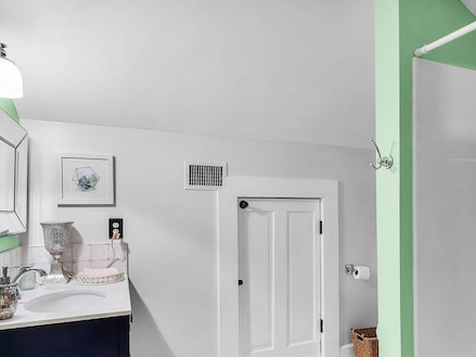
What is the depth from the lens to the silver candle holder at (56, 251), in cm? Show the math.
Edges: (56, 221), (56, 282)
Real span parallel to the image plane ≈ 37.3 cm
Span in the image = 282 - 221 = 61 px
Focal length ≈ 330 px
Depth = focal length * real span / span in the image = 330 * 37.3 / 61 = 201.8 cm
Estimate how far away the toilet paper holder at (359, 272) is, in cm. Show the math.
Edges: (344, 270), (371, 274)
Real span parallel to the image plane ≈ 22.5 cm
Span in the image = sqrt((371 - 344)^2 + (274 - 270)^2) = 27 px
Depth = focal length * real span / span in the image = 330 * 22.5 / 27 = 275.0 cm
